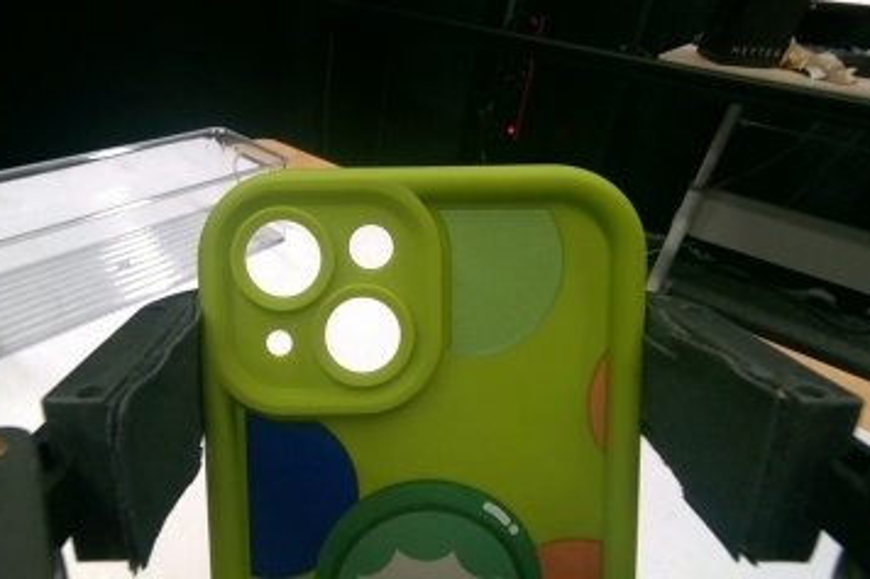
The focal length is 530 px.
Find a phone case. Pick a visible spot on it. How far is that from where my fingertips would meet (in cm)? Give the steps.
Where the fingertips would meet: pixel (410, 316), depth ≈ 11.2 cm
Phone case: pixel (424, 335), depth ≈ 8.5 cm
Forward = object depth - fingertip depth = 8.5 - 11.2 = -2.7 cm
Right of the fingertips ≈ 0.0 cm
Down from the fingertips ≈ 0.2 cm
Straight-line distance = √(forward² + right² + down²) = √((-2.7)² + 0.0² + 0.2²) = 2.7 cm
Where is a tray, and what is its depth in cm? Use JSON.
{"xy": [25, 247], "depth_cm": 29.9}
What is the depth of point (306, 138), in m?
1.549
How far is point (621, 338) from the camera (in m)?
0.085
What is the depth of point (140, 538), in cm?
6.6
